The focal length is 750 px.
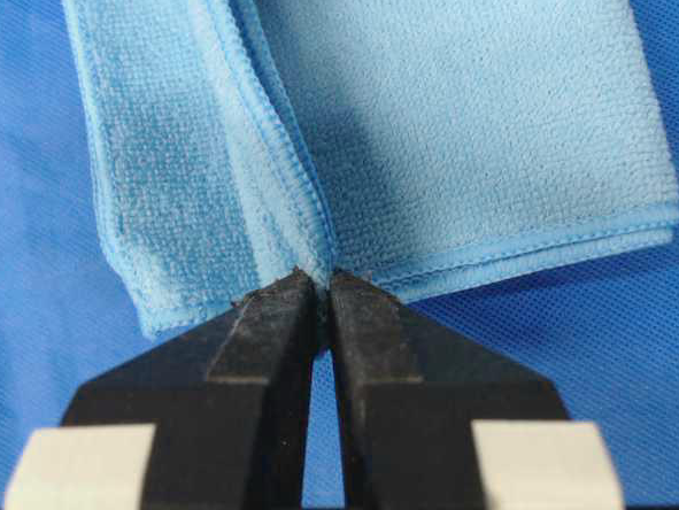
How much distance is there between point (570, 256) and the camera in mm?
167

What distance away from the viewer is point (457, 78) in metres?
0.174

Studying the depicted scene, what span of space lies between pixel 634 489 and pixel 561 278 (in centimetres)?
5.5

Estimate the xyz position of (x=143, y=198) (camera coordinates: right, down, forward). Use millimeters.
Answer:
(-44, -13, 168)

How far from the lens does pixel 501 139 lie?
0.559 ft

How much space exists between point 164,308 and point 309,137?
0.169 feet

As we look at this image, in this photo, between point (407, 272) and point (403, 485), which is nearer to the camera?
point (403, 485)

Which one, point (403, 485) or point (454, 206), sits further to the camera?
point (454, 206)

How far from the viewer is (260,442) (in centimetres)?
7.9

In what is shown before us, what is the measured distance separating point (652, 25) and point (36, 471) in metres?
0.186

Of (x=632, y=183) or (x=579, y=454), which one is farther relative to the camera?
(x=632, y=183)

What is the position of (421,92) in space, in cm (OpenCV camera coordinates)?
(1.9, -3.8, 17.4)

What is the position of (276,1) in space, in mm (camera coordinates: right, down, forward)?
(-15, -61, 180)

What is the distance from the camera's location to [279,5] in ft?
0.589

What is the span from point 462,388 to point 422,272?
8.1cm

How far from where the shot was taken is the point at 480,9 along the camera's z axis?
17.5 centimetres

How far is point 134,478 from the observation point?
0.250ft

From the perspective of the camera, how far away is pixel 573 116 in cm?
17.0

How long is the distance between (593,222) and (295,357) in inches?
3.45

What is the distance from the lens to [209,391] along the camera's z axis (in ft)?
0.279
